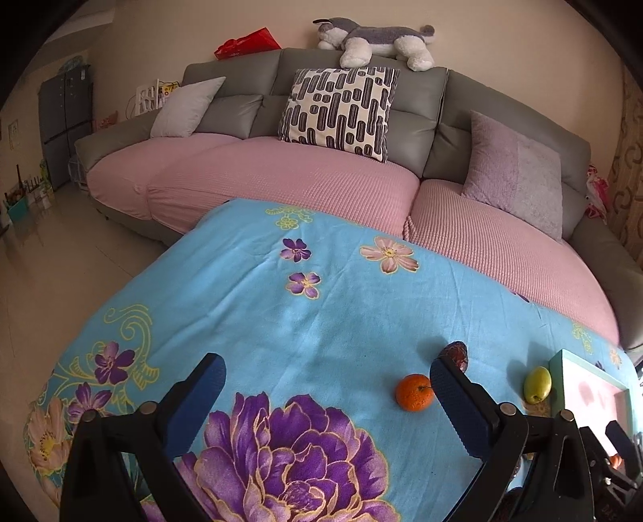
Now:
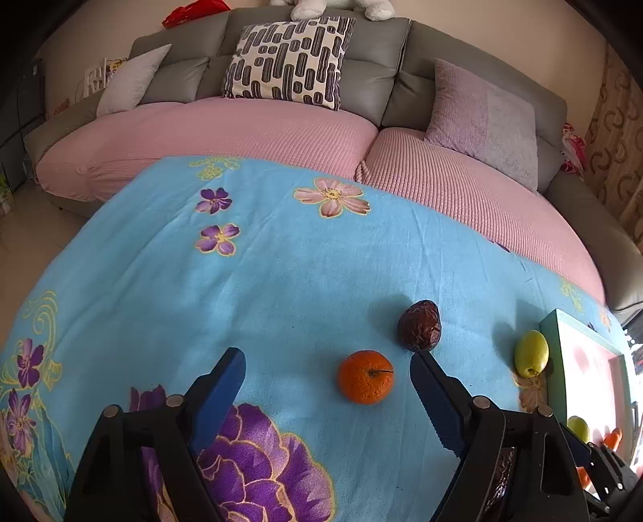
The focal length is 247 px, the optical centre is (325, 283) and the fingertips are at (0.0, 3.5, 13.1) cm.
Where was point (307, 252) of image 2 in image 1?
[374, 301]
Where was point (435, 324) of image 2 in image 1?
[464, 358]
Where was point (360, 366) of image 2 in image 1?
[413, 383]
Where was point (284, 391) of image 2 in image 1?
[358, 400]
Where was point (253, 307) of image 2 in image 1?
[336, 340]
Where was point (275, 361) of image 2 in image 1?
[352, 379]
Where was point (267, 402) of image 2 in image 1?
[347, 407]
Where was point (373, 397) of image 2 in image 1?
[420, 405]
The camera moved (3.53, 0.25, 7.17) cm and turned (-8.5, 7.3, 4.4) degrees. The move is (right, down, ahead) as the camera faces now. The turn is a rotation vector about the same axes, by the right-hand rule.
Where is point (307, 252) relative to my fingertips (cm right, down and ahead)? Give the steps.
Same point in image 1: (374, 301)
Lens distortion: small
With the camera's turn undone = (374, 301) rotated by (8.5, -7.3, -4.4) degrees = (342, 262)
Shift in x = 342 - 307 = 35 px
Pixels from centre = 342 - 325 = 17 px
Depth = (focal length · move right - pixels from centre · move ahead) / shift = (247 · 3.53 - 17 · 7.17) / 35 = (871.91 - 121.89) / 35 = 750.02 / 35 = 21.4 cm
Right of the camera = (x - centre x) · depth / focal length = (307 - 325) · 21.4 / 247 = -1.6 cm
Down from the camera = (y - centre y) · depth / focal length = (252 - 283) · 21.4 / 247 = -2.7 cm
Offset = (right, down, depth) - fingertips = (-1.6, -2.7, 21.4) - (0.0, 3.5, 13.1) = (-1.6, -6.2, 8.3) cm
Between the fingers? no
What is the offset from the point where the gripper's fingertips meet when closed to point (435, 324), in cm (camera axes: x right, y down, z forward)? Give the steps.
Same point in image 1: (464, 358)
Lens distortion: too large to triangulate
Estimated depth ≈ 16.6 cm
Right of the camera ≈ 8.0 cm
Down from the camera ≈ 3.0 cm
Offset = (right, down, depth) - fingertips = (8.0, 3.0, 16.6) - (0.0, 3.5, 13.1) = (8.0, -0.5, 3.5) cm
Between the fingers? no
